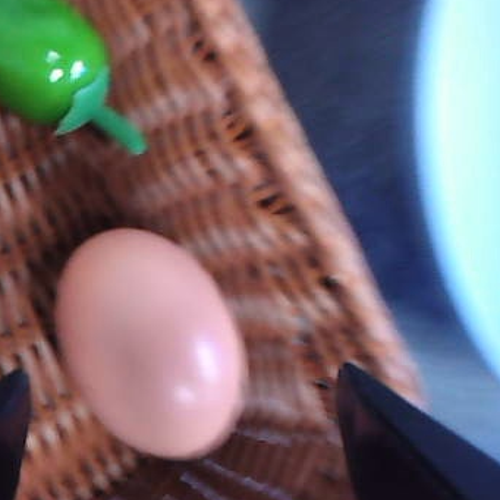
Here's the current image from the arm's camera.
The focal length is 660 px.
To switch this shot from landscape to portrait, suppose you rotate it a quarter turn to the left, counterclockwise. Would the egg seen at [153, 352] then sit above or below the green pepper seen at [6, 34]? above
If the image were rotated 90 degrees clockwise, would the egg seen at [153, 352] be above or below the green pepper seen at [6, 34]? below
